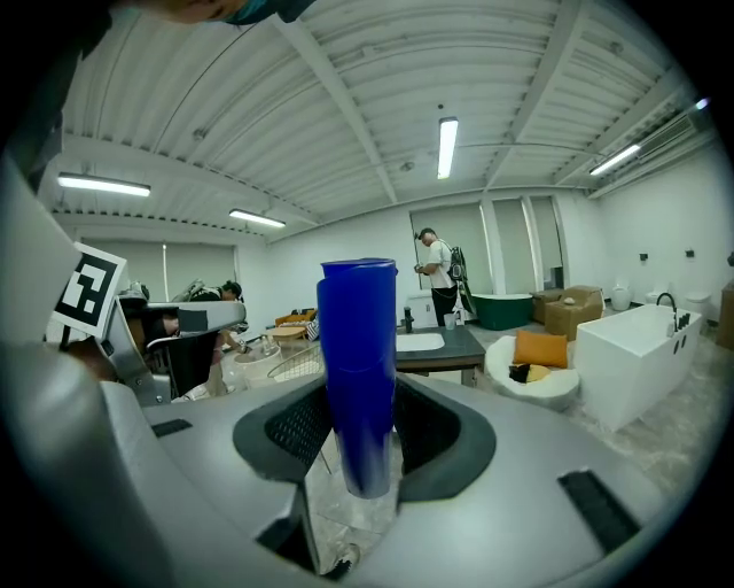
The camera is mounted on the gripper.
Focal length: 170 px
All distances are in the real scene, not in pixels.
From the point at (249, 249), how far is the point at (343, 207)? A rough figure will do. Say it as you would aloud.

Nine feet.

Report the point-to-point distance between the point at (466, 182) and the point at (381, 237). A rough figure will do. Say it as you would aloud.

Seven feet.

how far is the point at (312, 279) from the point at (377, 225) in real life
A rough figure will do. Say it as you would aloud.

Seven feet.

Need depth of the point at (453, 142) from the camera. A rough figure will do. Say it as you would aloud.

Five feet.

distance camera the point at (343, 207)
A rough figure will do. Say it as you would aloud.

Twelve feet.

